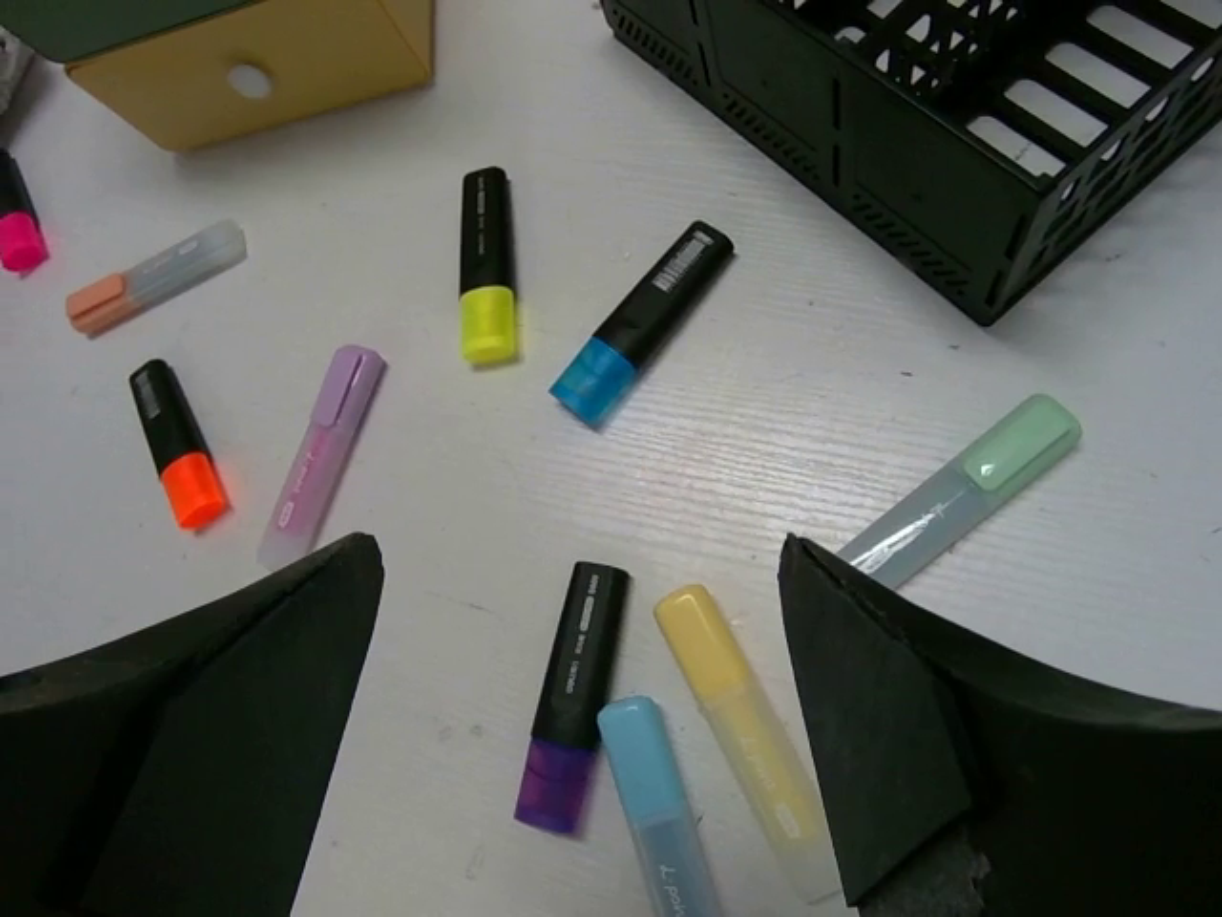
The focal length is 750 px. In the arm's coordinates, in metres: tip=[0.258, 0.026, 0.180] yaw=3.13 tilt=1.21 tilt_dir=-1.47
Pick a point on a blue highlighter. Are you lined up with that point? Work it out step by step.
Blue highlighter: at (638, 329)
Going straight down, the gripper lands at: (704, 626)
Error right in the picture ≈ -0.026 m
Error up in the picture ≈ 0.130 m
Picture right, in the arm's axes = (cos(yaw), sin(yaw)) = (cos(3.13), sin(3.13)) = (-1.000, 0.012)
Picture up, in the arm's axes = (-sin(yaw), cos(yaw)) = (-0.012, -1.000)
Move = error right × picture right + error up × picture up = -0.026 × (-1.000, 0.012) + 0.130 × (-0.012, -1.000) = (0.024, -0.130) m
New position = tip + move = (0.258, 0.026) + (0.024, -0.130) = (0.282, -0.104) m
Length of the move = √(0.024² + (-0.130)²) = 0.132 m
Lined up (within 0.02 m)? 0.132 ≥ 0.02, so no
